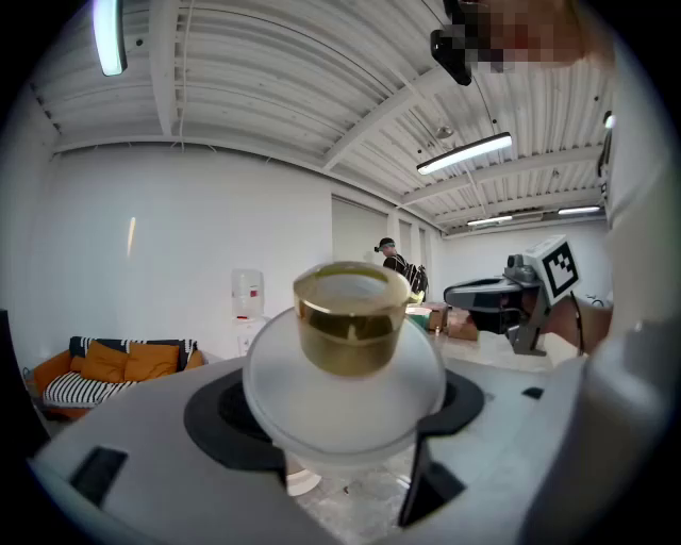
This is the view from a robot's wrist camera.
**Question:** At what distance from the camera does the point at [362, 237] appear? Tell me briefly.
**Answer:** The point at [362, 237] is at a depth of 2.876 m.

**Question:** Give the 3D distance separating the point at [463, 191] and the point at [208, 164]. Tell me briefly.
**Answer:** The 3D distance between the point at [463, 191] and the point at [208, 164] comes to 4.324 m.

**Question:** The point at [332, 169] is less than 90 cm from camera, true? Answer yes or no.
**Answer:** no

